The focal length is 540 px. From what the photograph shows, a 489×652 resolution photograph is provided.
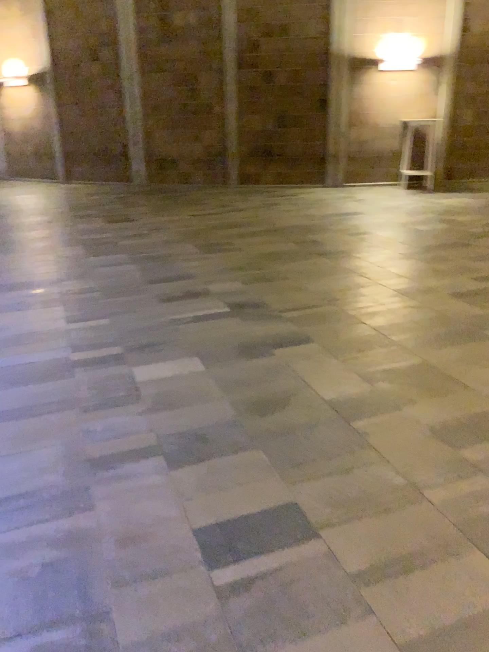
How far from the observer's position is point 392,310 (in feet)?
12.8

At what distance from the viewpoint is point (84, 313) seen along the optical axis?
12.9ft

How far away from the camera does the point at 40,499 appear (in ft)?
6.71

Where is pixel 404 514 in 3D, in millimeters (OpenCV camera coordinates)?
(578, 700, 1937)

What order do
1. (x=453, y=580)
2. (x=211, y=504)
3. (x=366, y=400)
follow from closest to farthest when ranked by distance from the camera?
(x=453, y=580)
(x=211, y=504)
(x=366, y=400)

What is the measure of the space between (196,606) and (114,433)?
1031 millimetres

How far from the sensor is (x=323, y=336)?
3.49m

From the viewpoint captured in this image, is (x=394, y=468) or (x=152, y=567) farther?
(x=394, y=468)

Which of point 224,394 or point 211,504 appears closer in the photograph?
point 211,504

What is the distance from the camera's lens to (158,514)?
195 centimetres

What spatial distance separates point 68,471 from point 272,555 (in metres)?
0.93

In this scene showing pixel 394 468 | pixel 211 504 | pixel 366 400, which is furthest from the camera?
pixel 366 400

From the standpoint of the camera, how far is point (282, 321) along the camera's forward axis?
12.3ft

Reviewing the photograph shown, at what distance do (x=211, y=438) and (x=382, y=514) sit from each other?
2.68 ft

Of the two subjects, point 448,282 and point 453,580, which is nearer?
point 453,580

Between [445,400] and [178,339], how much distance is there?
1.65 m

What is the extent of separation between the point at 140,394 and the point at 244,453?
75 centimetres

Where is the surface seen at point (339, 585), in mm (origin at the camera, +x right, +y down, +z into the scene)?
(289, 810, 1643)

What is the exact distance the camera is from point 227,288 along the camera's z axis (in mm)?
4461

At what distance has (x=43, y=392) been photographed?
2.83 metres

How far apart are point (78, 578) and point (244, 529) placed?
0.56m

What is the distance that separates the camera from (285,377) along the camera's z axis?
9.75ft

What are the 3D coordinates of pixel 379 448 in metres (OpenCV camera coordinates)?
(0.58, 0.55, 2.31)
